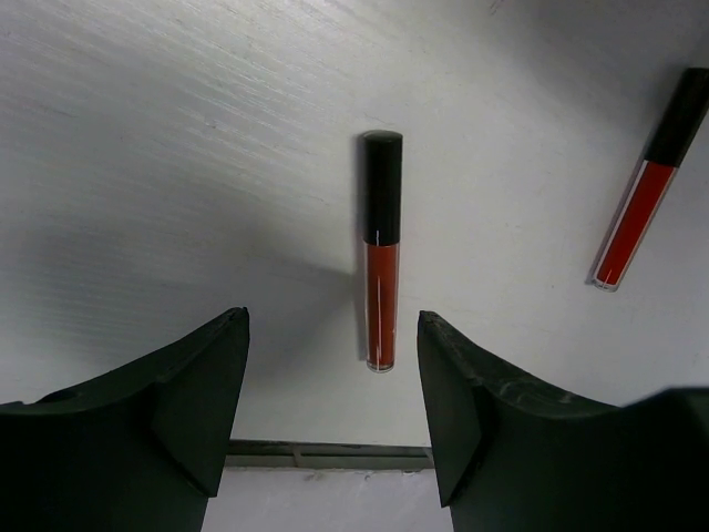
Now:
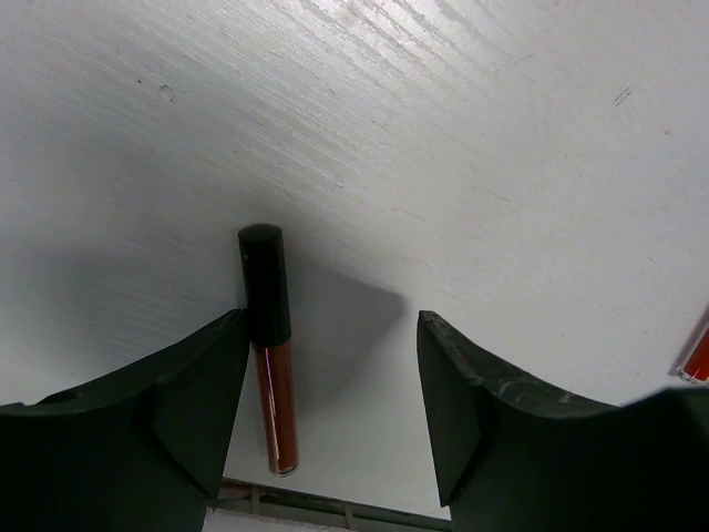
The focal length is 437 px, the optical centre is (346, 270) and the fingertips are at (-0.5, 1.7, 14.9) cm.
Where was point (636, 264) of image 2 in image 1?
[536, 179]
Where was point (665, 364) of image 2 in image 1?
[579, 274]
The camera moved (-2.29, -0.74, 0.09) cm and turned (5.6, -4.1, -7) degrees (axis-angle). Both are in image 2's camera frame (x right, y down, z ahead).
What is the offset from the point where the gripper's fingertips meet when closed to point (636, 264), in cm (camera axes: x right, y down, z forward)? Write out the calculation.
In image 1: (536, 179)
Lens distortion: small
Corrected for the turn = (536, 179) rotated by (-5.6, 4.1, 7) degrees = (579, 246)
Parallax in x = 579 - 636 = -57 px
Pixels from centre = 579 - 346 = 233 px
Depth = (focal length * move right - pixels from centre * move ahead) / parallax = (437 * (-2.29) - 233 * 0.09) / (-57) = (-1000.73 - 20.97) / (-57) = -1021.7 / (-57) = 17.9 cm
Right of the camera ~ 12.1 cm
Down from the camera ~ -0.2 cm
Offset = (right, down, depth) - fingertips = (12.1, -0.2, 17.9) - (-0.5, 1.7, 14.9) = (12.6, -1.9, 3.0) cm
Between the fingers? no
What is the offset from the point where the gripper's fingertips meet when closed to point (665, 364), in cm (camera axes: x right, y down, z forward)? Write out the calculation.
In image 1: (579, 274)
Lens distortion: small
Corrected for the turn = (579, 274) rotated by (-5.6, 4.1, 7) degrees = (618, 350)
Parallax in x = 618 - 665 = -47 px
Pixels from centre = 618 - 346 = 272 px
Depth = (focal length * move right - pixels from centre * move ahead) / parallax = (437 * (-2.29) - 272 * 0.09) / (-47) = (-1000.73 - 24.48) / (-47) = -1025.21 / (-47) = 21.8 cm
Right of the camera ~ 16.2 cm
Down from the camera ~ 4.7 cm
Offset = (right, down, depth) - fingertips = (16.2, 4.7, 21.8) - (-0.5, 1.7, 14.9) = (16.7, 3.0, 6.9) cm
Between the fingers? no
